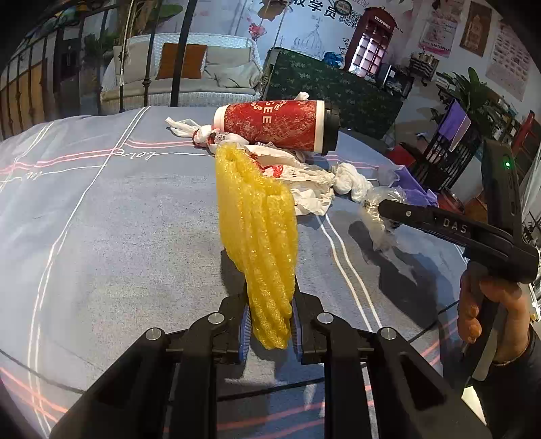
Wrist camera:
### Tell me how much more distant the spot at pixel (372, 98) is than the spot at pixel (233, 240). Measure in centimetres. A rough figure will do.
~201 cm

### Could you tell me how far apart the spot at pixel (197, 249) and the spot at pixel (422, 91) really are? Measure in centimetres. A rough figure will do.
~336 cm

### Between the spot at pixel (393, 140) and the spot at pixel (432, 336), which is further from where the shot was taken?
The spot at pixel (393, 140)

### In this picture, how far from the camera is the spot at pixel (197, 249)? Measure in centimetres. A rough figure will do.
~17 cm

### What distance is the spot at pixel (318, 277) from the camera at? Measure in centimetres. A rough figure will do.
~19 cm

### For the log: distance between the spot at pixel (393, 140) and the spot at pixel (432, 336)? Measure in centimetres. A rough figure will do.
~317 cm

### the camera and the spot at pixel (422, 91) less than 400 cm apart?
Yep

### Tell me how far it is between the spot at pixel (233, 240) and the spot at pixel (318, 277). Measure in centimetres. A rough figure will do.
~11 cm

